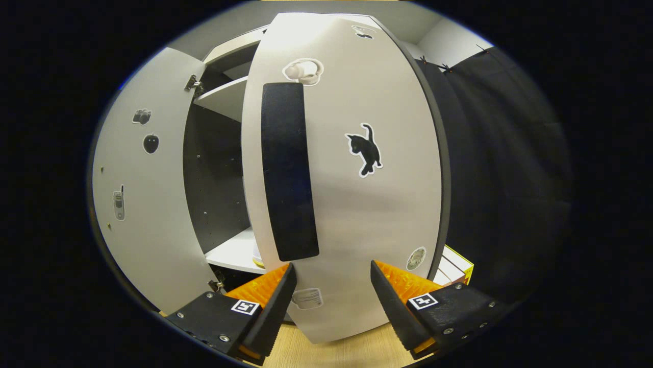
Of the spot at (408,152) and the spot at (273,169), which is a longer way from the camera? Depth comparison of the spot at (408,152) and the spot at (273,169): the farther is the spot at (408,152).
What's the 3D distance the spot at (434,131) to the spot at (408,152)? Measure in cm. The vector from the spot at (434,131) to the spot at (408,152) has a length of 7.3 cm.
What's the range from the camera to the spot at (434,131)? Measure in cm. The distance from the camera to the spot at (434,131) is 17.9 cm.
